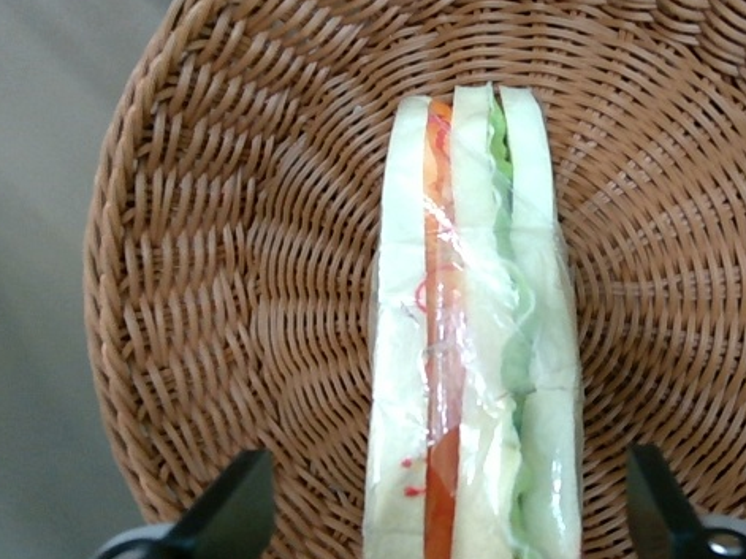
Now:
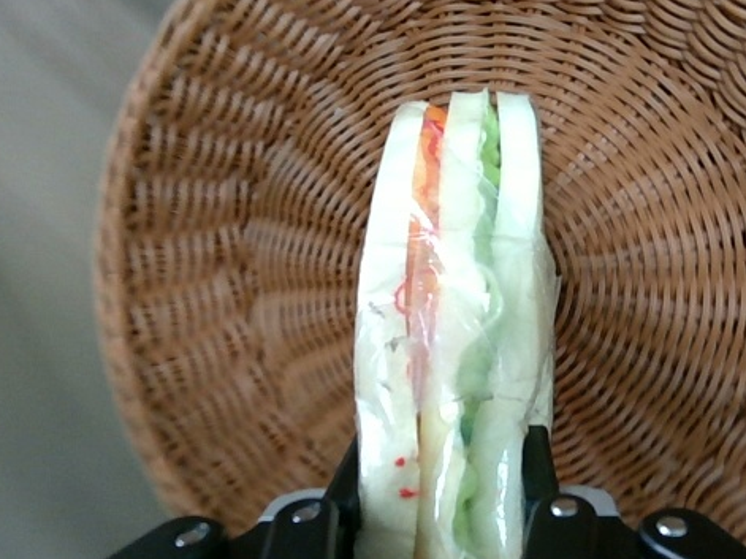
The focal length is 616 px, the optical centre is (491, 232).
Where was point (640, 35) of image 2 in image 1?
[693, 47]
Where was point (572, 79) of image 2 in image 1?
[615, 90]
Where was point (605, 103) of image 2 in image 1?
[651, 119]
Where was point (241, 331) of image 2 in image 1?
[240, 339]
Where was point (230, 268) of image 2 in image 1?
[231, 271]
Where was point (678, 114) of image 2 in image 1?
[729, 135]
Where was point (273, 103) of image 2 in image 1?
[287, 96]
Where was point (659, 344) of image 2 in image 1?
[693, 381]
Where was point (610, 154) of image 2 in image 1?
[653, 174]
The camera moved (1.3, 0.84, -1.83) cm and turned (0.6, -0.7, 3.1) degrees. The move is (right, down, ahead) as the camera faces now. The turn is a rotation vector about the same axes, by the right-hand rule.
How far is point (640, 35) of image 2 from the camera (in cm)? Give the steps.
Match in image 1: (693, 47)
Lens distortion: small
Without the rotation = (693, 47) rotated by (-0.6, 0.7, -3.1) degrees = (691, 42)
Parallax in x = 691 - 640 = 51 px
Pixels from centre = 691 - 491 = 200 px
Depth = (focal length × move right - pixels from centre × move ahead) / parallax = (616 × 1.3 - 200 × (-1.83)) / 51 = (800.8 - (-366)) / 51 = 1166.8 / 51 = 22.9 cm
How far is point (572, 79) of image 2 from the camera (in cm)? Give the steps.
Match in image 1: (615, 90)
Lens distortion: small
Without the rotation = (615, 90) rotated by (-0.6, 0.7, -3.1) degrees = (615, 90)
Parallax in x = 615 - 572 = 43 px
Pixels from centre = 615 - 491 = 124 px
Depth = (focal length × move right - pixels from centre × move ahead) / parallax = (616 × 1.3 - 124 × (-1.83)) / 43 = (800.8 - (-226.92)) / 43 = 1027.72 / 43 = 23.9 cm
